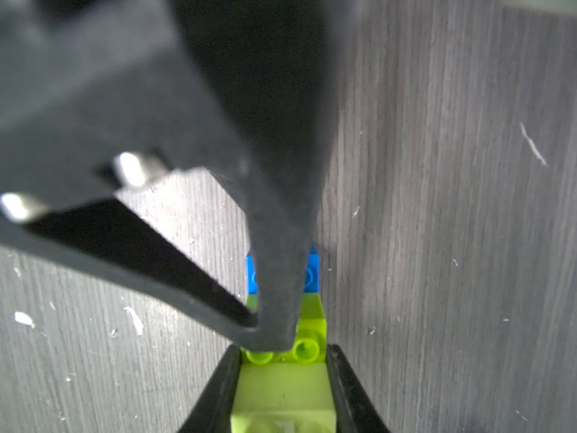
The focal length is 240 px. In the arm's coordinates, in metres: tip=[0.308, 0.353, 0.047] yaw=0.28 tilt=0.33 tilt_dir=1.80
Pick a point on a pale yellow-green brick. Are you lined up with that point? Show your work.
Pale yellow-green brick: at (282, 389)
Where the gripper would land: (293, 356)
Error right in the image ≈ -0.003 m
Error up in the image ≈ 0.001 m
Image right, in the arm's axes = (cos(yaw), sin(yaw)) = (cos(0.28), sin(0.28)) = (0.961, 0.276)
Image up, in the arm's axes = (-sin(yaw), cos(yaw)) = (-0.276, 0.961)
Move = error right × image right + error up × image up = -0.003 × (0.961, 0.276) + 0.001 × (-0.276, 0.961) = (-0.003, 0.000) m
New position = tip + move = (0.308, 0.353) + (-0.003, 0.000) = (0.305, 0.353) m
Distance to move = √((-0.003)² + 0.000²) = 0.003 m
Lined up (within 0.02 m)? 0.003 < 0.02, so yes
